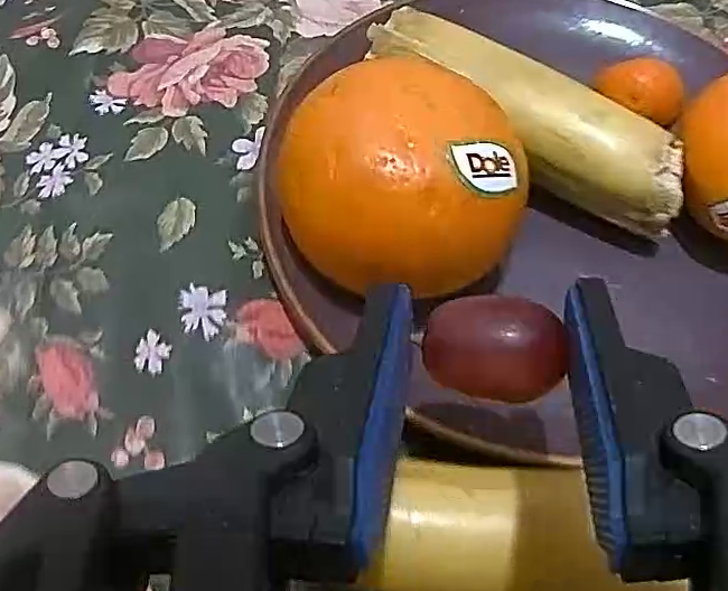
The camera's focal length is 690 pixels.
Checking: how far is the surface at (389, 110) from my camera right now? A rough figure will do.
Close to 16 centimeters.
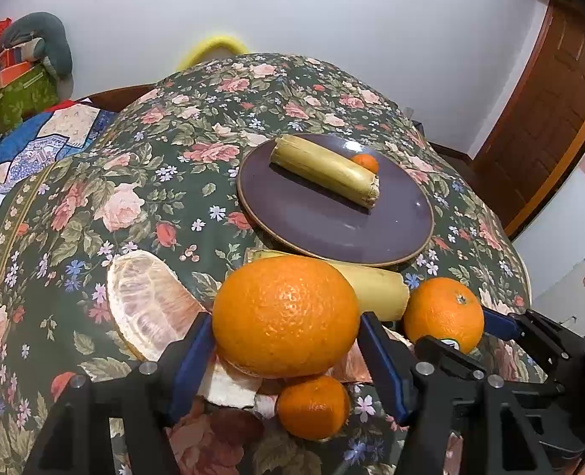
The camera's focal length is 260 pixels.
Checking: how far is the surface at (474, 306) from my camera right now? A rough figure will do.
Close to 14 centimeters.
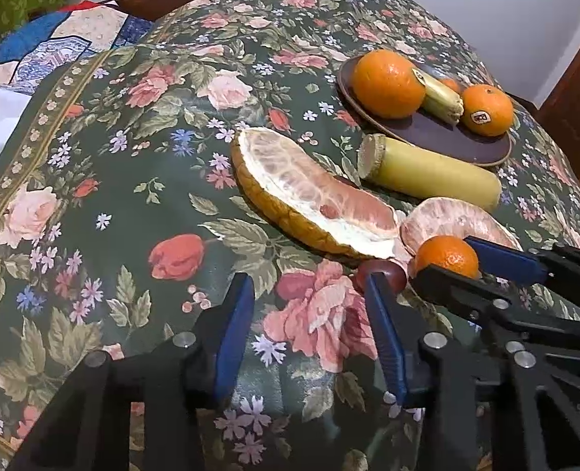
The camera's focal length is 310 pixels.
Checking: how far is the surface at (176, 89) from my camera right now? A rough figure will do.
Close to 21 centimeters.
